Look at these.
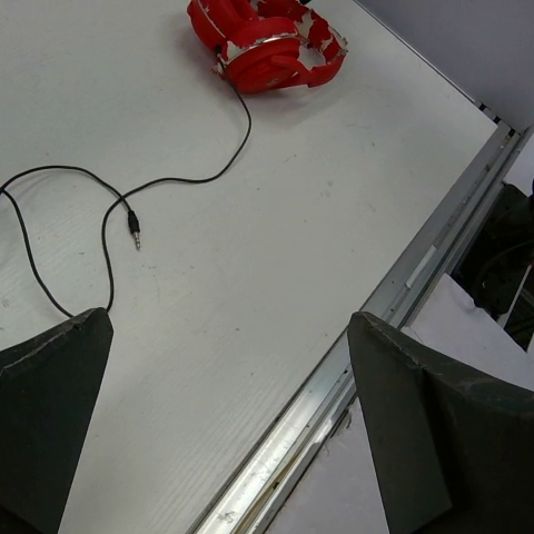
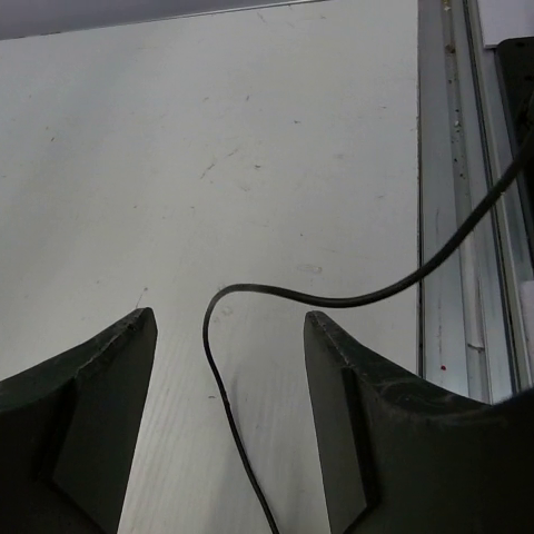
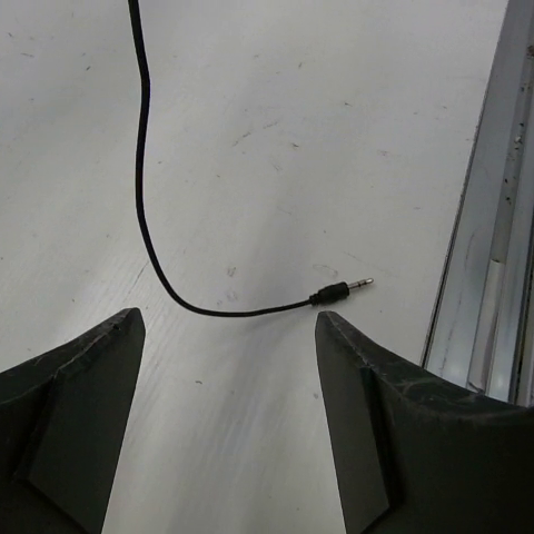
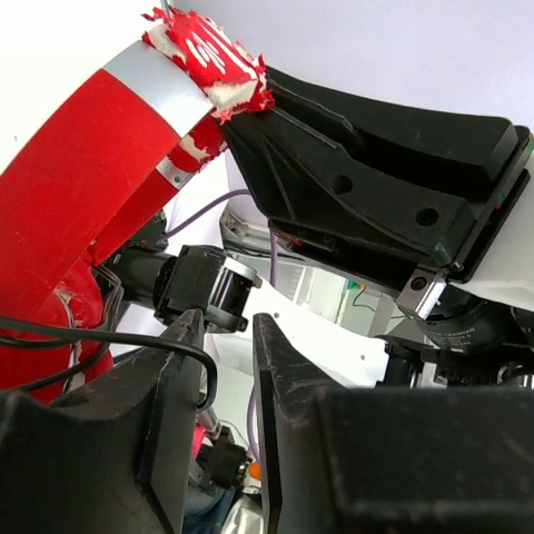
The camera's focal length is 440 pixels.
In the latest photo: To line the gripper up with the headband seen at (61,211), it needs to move 0.036 m to the left.
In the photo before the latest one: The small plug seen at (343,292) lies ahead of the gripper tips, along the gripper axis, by 0.053 m.
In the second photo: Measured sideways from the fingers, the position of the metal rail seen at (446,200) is 0.131 m to the right.
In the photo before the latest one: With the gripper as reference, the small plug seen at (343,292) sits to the right.
